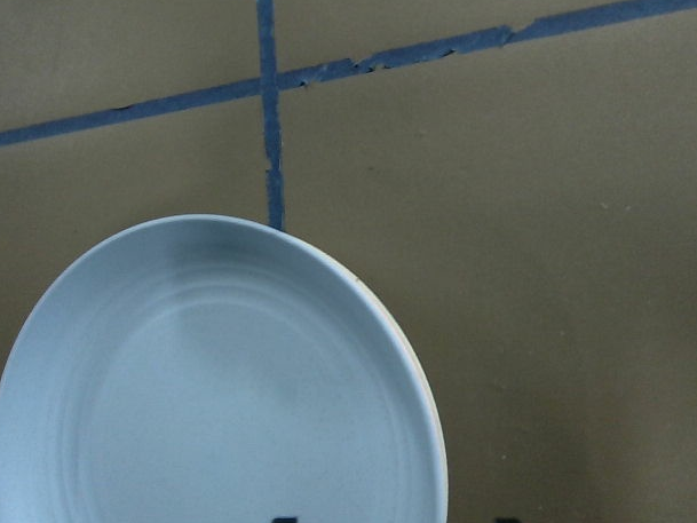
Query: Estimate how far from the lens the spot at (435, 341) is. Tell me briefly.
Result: It's 25.6cm away.
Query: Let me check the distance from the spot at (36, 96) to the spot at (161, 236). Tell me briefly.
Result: Looks like 16.1cm.
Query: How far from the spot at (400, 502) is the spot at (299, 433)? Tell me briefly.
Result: It's about 5.7cm.
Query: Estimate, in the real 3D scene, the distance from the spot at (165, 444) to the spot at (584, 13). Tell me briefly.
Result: Estimated: 29.8cm.
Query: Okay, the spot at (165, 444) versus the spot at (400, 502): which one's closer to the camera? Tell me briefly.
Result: Going with the spot at (400, 502).
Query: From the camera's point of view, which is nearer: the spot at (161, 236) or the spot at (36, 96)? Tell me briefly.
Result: The spot at (161, 236) is nearer the lens.
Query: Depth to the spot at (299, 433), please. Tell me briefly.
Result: 25.7cm from the camera.
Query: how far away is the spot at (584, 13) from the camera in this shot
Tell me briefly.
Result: Approximately 24.9cm.
